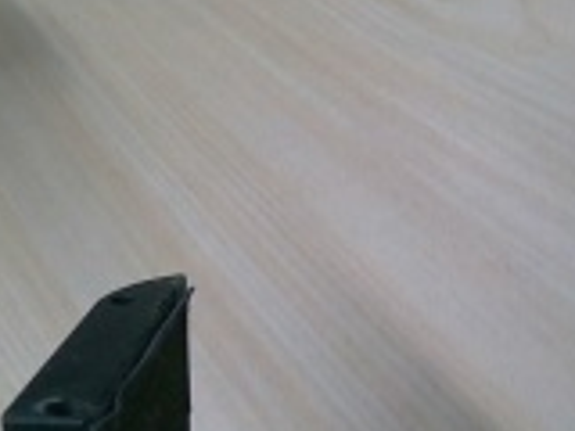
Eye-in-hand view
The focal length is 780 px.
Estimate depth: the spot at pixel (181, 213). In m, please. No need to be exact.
0.20 m
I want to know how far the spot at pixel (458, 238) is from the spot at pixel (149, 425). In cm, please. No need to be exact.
10 cm
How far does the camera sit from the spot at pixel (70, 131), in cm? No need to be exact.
23 cm
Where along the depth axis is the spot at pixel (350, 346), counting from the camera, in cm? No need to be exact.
16 cm
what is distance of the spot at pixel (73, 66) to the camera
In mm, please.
249 mm
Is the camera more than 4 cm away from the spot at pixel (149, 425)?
yes
